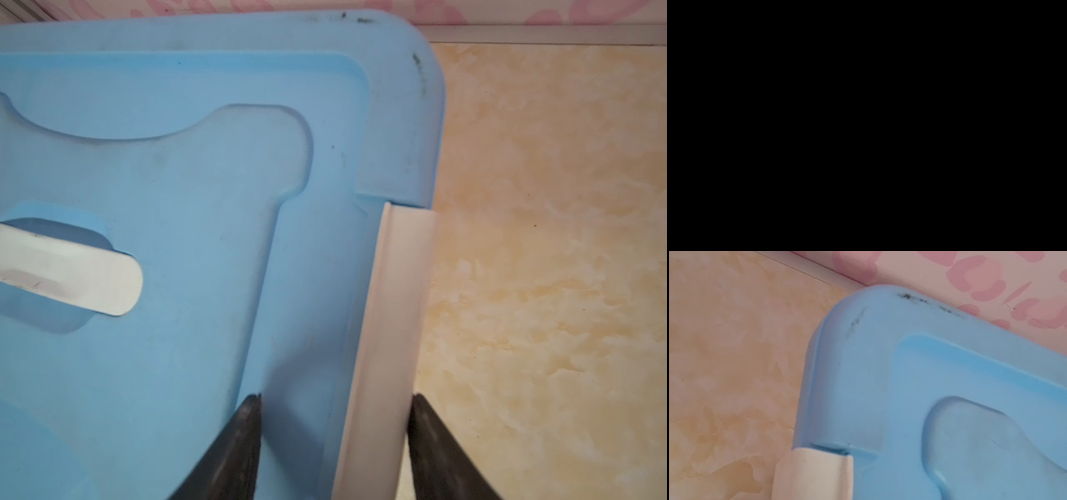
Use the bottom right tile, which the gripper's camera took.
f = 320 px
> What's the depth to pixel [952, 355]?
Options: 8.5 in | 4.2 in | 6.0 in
6.0 in
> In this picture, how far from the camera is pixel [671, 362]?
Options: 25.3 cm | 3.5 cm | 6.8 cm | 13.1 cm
25.3 cm
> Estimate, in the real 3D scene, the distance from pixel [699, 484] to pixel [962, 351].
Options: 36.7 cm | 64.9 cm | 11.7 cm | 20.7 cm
20.7 cm
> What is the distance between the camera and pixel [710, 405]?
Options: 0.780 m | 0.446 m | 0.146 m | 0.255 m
0.255 m
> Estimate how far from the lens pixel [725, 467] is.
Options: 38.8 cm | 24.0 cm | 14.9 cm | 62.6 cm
24.0 cm
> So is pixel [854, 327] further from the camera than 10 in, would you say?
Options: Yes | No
No
